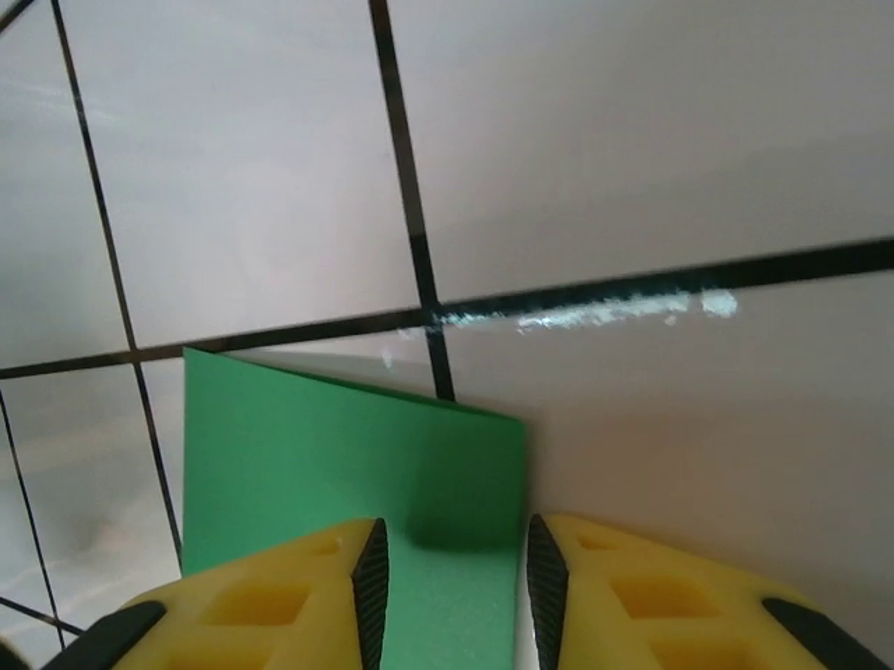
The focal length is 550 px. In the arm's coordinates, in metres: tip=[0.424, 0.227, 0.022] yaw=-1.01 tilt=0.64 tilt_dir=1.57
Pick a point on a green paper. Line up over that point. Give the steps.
Green paper: pixel (296, 454)
Where the gripper would land: (478, 527)
Gap right in the picture ≈ -0.046 m
Gap up in the picture ≈ 0.006 m
Picture right, in the arm's axes = (cos(yaw), sin(yaw)) = (cos(-1.01), sin(-1.01)) = (0.532, -0.847)
Picture up, in the arm's axes = (-sin(yaw), cos(yaw)) = (0.847, 0.532)
Move = gap right × picture right + gap up × picture up = -0.046 × (0.532, -0.847) + 0.006 × (0.847, 0.532) = (-0.019, 0.042) m
Target = tip + move = (0.424, 0.227) + (-0.019, 0.042) = (0.405, 0.269) m
Distance to move = √((-0.019)² + 0.042²) = 0.046 m
Lined up before moving (within 0.02 m)? 0.046 ≥ 0.02, so no
